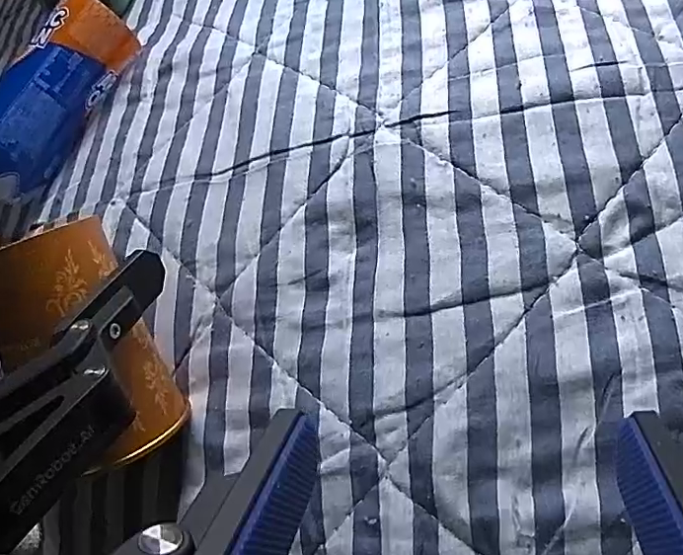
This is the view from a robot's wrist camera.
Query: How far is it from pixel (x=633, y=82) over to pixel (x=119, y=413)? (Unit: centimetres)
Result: 23.0
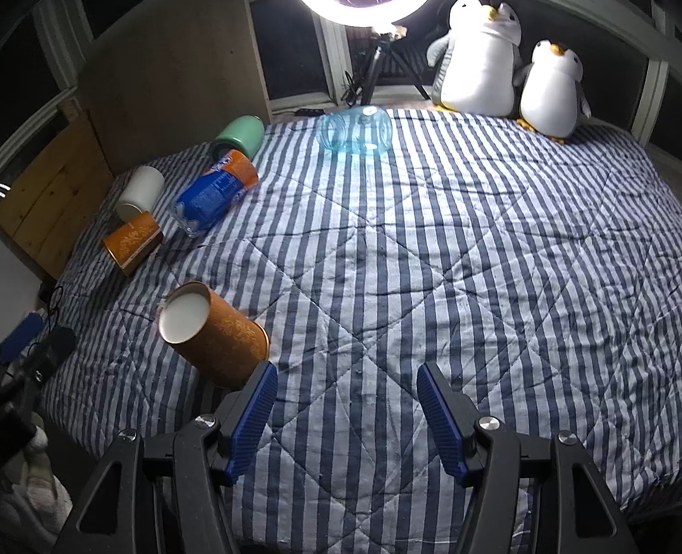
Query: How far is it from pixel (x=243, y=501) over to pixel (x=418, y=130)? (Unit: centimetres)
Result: 55.3
